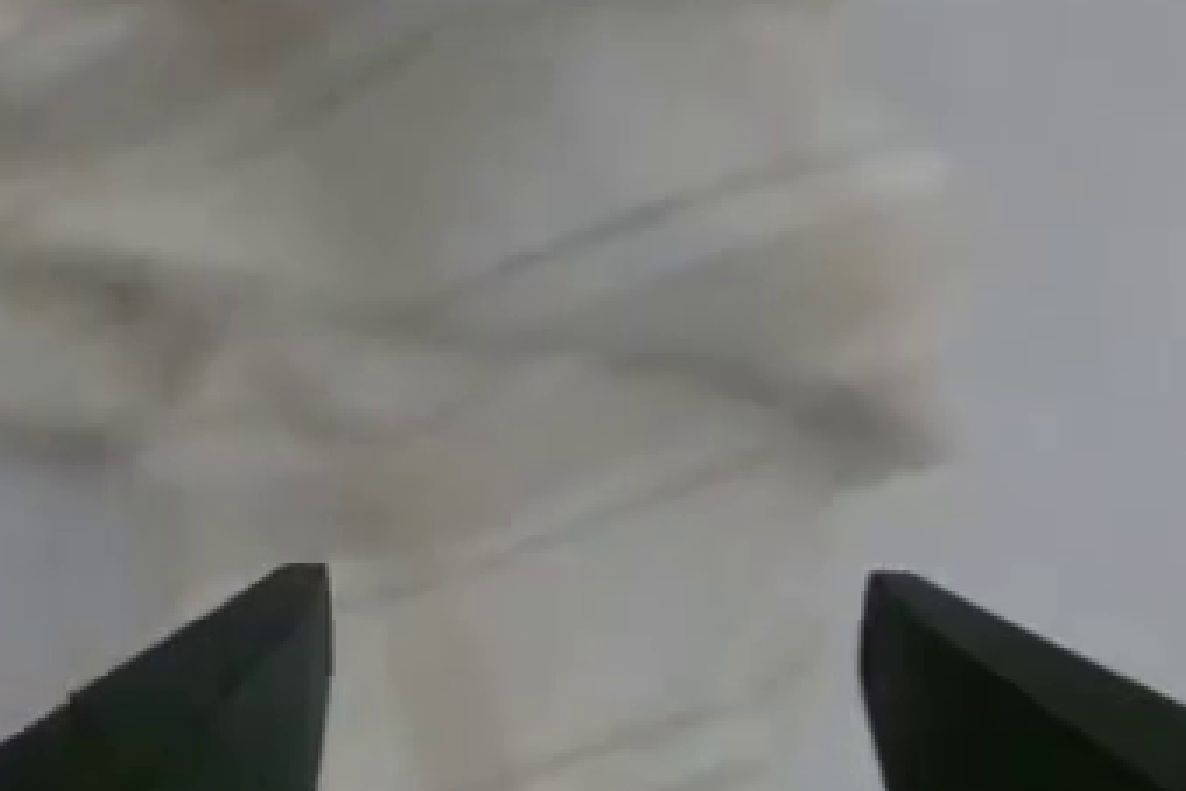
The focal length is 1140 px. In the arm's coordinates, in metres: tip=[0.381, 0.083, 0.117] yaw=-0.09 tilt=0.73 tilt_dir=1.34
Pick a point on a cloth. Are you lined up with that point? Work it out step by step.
Cloth: at (421, 267)
Going straight down, the gripper lands at: (487, 722)
Gap right in the image ≈ -0.015 m
Gap up in the image ≈ 0.093 m
Image right, in the arm's axes = (cos(yaw), sin(yaw)) = (cos(-0.09), sin(-0.09)) = (0.996, -0.090)
Image up, in the arm's axes = (-sin(yaw), cos(yaw)) = (0.090, 0.996)
Move = gap right × image right + gap up × image up = -0.015 × (0.996, -0.090) + 0.093 × (0.090, 0.996) = (-0.007, 0.094) m
New position = tip + move = (0.381, 0.083) + (-0.007, 0.094) = (0.374, 0.177) m
Length of the move = √((-0.007)² + 0.094²) = 0.094 m
Lined up (within 0.02 m)? 0.094 ≥ 0.02, so no
